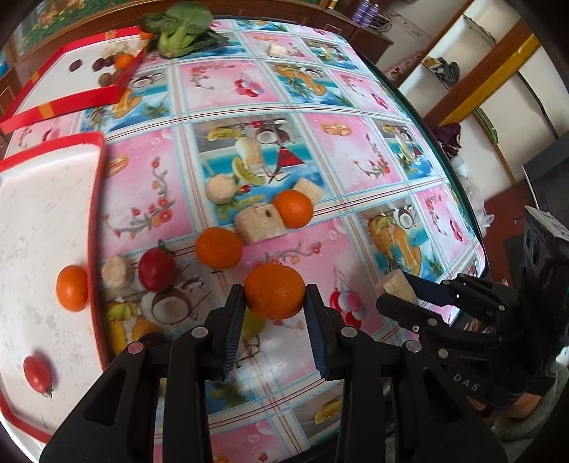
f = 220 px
Prompt: Give the depth of the surface at (153,182) relative to the camera. [metres]
Response: 0.181 m

Prompt: Okay, the surface at (357,126) versus the surface at (96,170): which one's closer to the camera?
Response: the surface at (96,170)

Prompt: Quick one: depth of the surface at (121,295)? [metres]
Response: 0.143 m

Prompt: What's the z-distance of the surface at (419,176) from the camera? [metres]
Response: 0.307 m

Prompt: Tell me the distance between the camera and the surface at (245,379). [metres]
Response: 0.149 m

Prompt: Camera-to-surface at (325,382) range? [metres]
Response: 0.161 m

